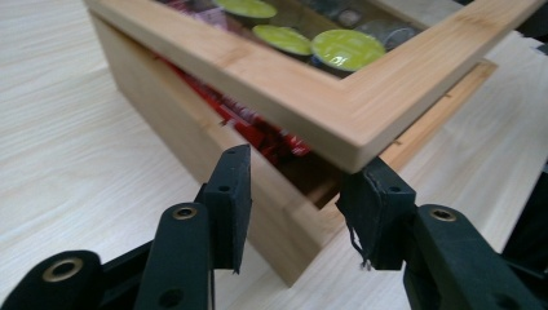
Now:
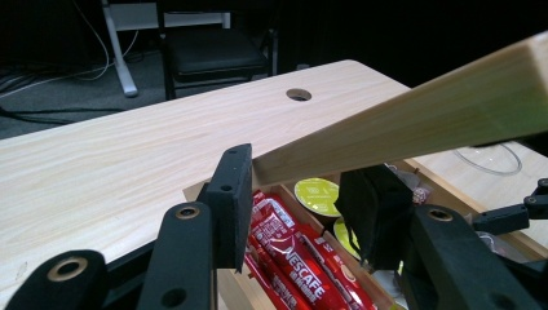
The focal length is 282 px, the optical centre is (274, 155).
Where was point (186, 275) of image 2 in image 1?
on the gripper
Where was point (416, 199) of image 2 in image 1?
[348, 22]
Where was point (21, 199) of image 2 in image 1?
out of view
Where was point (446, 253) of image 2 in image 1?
on the gripper
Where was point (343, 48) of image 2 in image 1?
out of view
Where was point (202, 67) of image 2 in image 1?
out of view
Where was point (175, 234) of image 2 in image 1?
on the gripper
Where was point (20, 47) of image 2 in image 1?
out of view
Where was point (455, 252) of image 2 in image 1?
on the gripper
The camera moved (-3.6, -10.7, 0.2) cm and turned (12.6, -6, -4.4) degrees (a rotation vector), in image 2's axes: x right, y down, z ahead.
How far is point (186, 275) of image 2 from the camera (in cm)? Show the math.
In image 1: it moves with the camera, so can't triangulate
Depth by eye ~ 5.2 cm
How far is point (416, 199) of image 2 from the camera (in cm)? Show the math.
In image 1: (348, 22)
Lens distortion: small
Without the rotation = (348, 22) rotated by (-12.6, 6, 4.4) degrees = (381, 95)
Parallax in y = 95 - 199 = -104 px
Pixels from centre = 95 - 155 = -60 px
Depth = (focal length * move down - pixels from centre * move ahead) / parallax = (282 * (-10.7) - (-60) * 0.2) / (-104) = (-3017.4 - (-12)) / (-104) = -3005.4 / (-104) = 28.9 cm
